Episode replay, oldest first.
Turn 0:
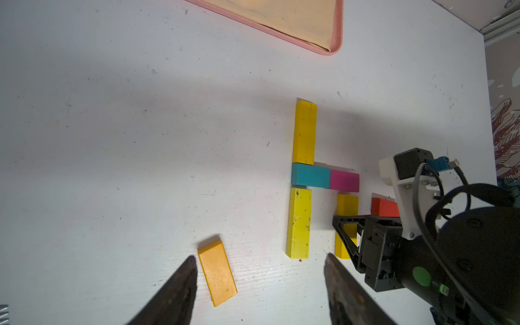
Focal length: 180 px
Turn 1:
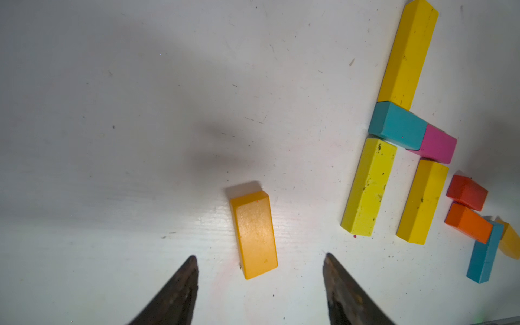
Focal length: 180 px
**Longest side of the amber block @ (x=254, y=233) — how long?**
6.2 cm

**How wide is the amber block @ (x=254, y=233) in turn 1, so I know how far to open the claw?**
2.9 cm

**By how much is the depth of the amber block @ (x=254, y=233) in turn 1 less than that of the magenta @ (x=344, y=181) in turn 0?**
14.5 cm

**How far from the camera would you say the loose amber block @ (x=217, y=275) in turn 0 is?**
21.0 cm

